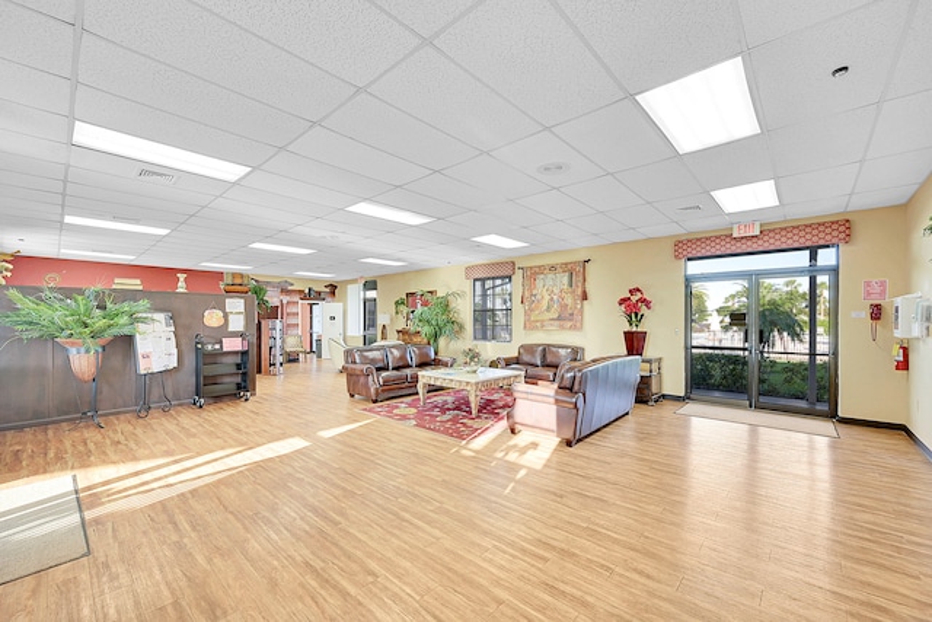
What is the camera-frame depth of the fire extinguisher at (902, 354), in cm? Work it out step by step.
Edges: (901, 341), (901, 371)
Physical size across the view ≈ 35.4 cm
Apparent size = 371 − 341 = 30 px
Focal length ≈ 390 px
Depth = focal length × physical size / apparent size = 390 × 35.4 / 30 = 460.2 cm
